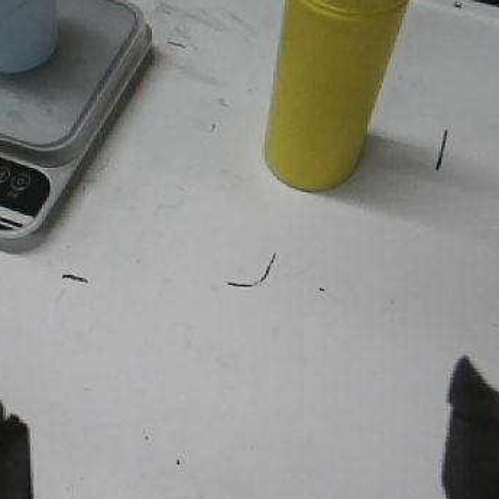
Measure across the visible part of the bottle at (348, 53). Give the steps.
Real span ≈ 5.8 cm
Edges: (281, 41), (388, 60)
Span in pixels = sqrt((388 - 281)^2 + (60 - 41)^2) = 109 px
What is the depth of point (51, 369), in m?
0.393
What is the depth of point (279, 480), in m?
0.366
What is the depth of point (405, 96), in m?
0.519
